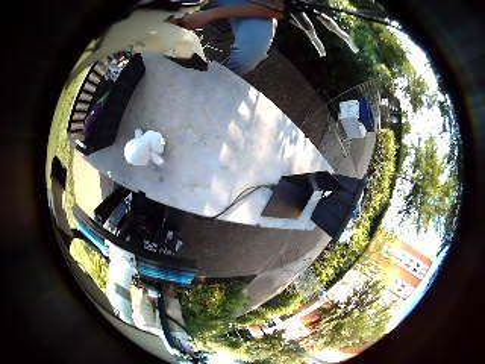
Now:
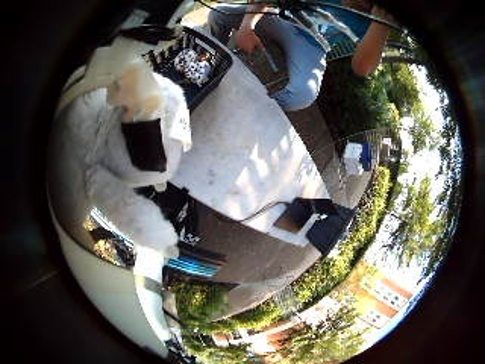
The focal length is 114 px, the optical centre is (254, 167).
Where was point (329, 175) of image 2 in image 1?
[328, 142]
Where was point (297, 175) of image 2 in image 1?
[277, 147]
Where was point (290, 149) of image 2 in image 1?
[254, 116]
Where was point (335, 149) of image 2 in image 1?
[330, 113]
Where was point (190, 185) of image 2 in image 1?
[142, 187]
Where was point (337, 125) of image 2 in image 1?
[325, 86]
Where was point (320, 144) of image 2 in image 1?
[312, 110]
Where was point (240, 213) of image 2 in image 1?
[209, 208]
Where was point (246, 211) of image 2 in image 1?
[216, 205]
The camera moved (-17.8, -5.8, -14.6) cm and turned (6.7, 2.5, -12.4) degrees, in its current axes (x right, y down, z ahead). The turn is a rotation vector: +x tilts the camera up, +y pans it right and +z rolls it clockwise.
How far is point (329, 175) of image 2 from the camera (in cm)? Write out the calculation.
Match in image 1: (328, 142)
Lens distortion: too large to triangulate
Estimated depth ≈ 170.7 cm
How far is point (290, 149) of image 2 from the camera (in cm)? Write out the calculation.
Match in image 1: (254, 116)
Lens distortion: small
Corrected for the turn = (254, 116) rotated by (-6.7, -2.5, 12.4) degrees = (258, 132)
Shift in x = 258 − 290 = -32 px
Pixels from centre = 258 − 254 = 4 px
Depth = (focal length × move right − pixels from centre × move ahead) / shift = (114 × (-17.8) − 4 × (-14.6)) / (-32) = (-2029.2 − (-58.4)) / (-32) = -1970.8 / (-32) = 61.6 cm
